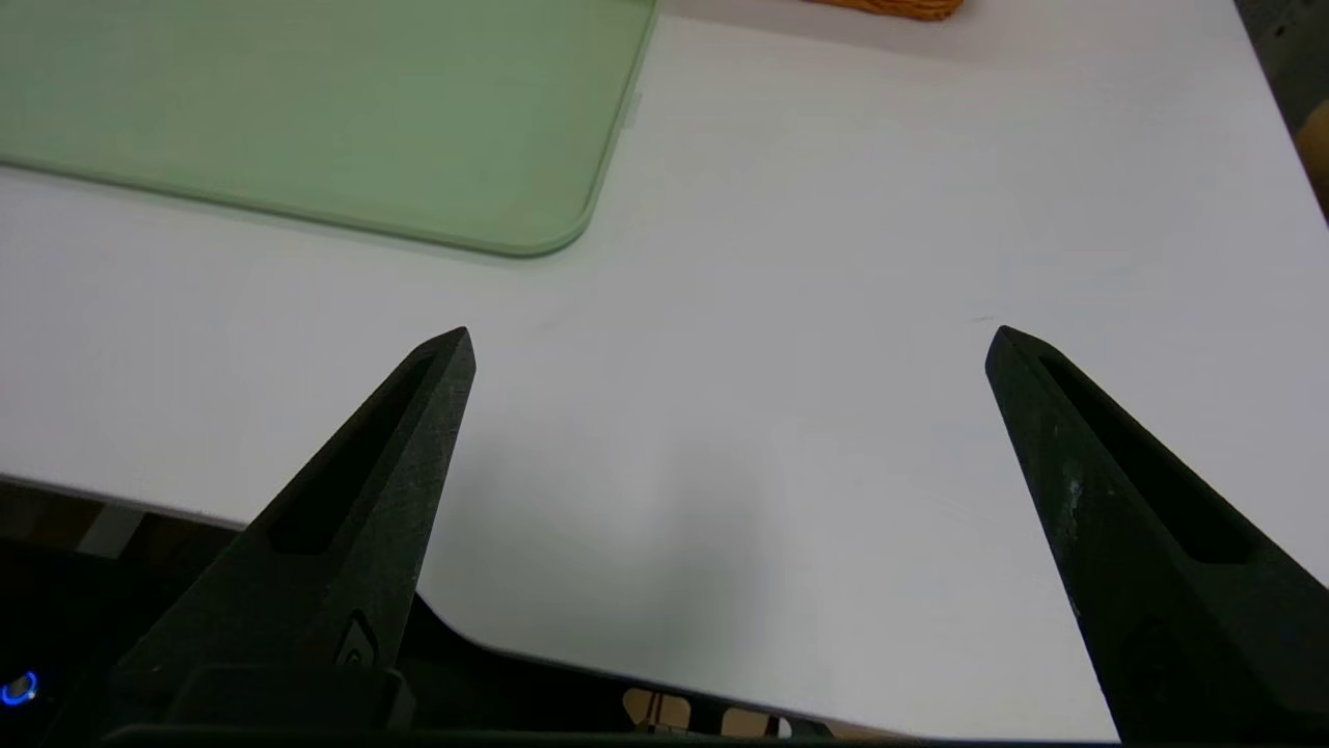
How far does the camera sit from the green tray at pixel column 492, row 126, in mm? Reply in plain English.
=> The picture puts the green tray at pixel column 492, row 126 at a depth of 369 mm.
